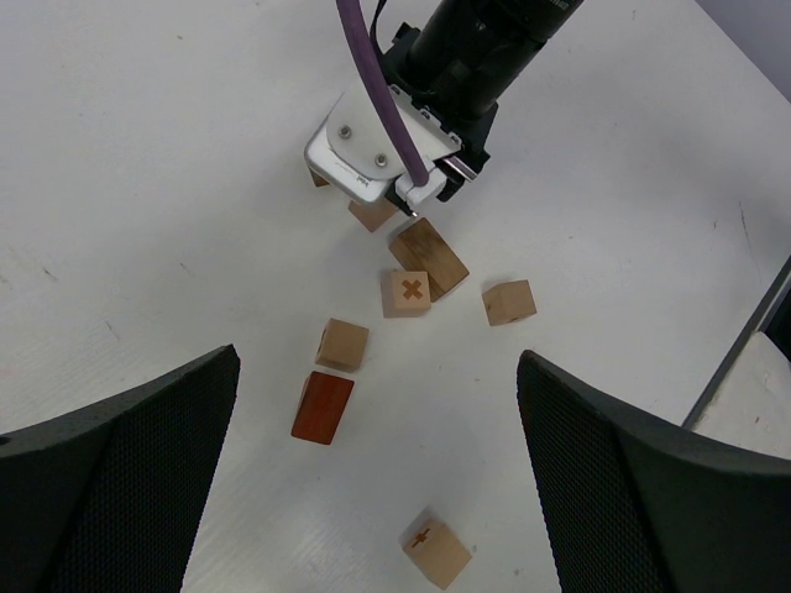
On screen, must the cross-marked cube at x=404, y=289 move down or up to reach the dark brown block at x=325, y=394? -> down
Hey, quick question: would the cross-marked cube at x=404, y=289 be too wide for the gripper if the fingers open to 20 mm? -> yes
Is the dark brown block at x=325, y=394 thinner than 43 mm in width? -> yes
